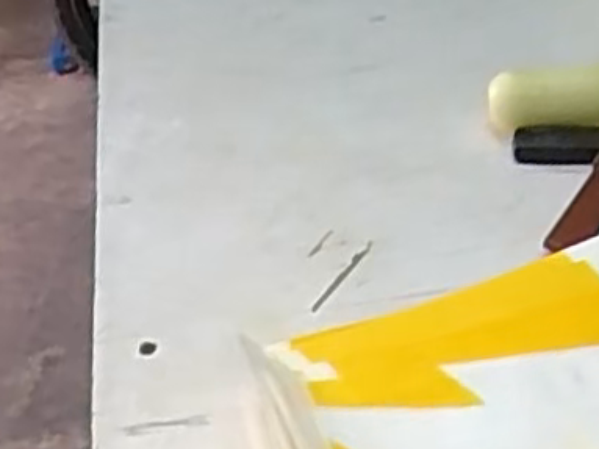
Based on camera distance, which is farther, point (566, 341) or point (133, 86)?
point (133, 86)

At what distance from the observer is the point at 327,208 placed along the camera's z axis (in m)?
0.587

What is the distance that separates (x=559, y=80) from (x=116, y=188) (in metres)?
0.292

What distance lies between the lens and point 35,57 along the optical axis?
8.503 feet

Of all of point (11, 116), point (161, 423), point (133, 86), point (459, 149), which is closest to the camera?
point (161, 423)

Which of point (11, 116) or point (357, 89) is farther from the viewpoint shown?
point (11, 116)

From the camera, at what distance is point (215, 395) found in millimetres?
472

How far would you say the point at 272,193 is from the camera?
0.618 meters

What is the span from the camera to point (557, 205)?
553mm

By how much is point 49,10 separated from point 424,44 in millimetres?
2222

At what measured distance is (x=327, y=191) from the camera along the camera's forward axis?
1.980ft

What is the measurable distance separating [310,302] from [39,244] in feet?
4.735

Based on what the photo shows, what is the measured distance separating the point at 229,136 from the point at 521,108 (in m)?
0.205

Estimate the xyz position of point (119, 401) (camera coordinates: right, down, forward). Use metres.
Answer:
(-0.084, 0.083, 0.479)

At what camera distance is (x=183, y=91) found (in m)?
0.780

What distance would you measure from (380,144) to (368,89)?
0.303 ft

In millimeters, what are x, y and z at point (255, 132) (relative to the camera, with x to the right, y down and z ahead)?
(-31, -65, 697)

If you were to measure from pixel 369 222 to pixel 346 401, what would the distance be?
221 mm

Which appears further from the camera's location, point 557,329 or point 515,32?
point 515,32

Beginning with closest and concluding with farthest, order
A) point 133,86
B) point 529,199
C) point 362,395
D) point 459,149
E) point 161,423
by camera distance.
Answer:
point 362,395 < point 161,423 < point 529,199 < point 459,149 < point 133,86

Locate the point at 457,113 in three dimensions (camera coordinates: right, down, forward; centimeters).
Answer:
(10.7, -7.5, 66.8)

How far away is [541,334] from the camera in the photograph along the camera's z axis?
37.7 cm

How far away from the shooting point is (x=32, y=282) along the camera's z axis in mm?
1798
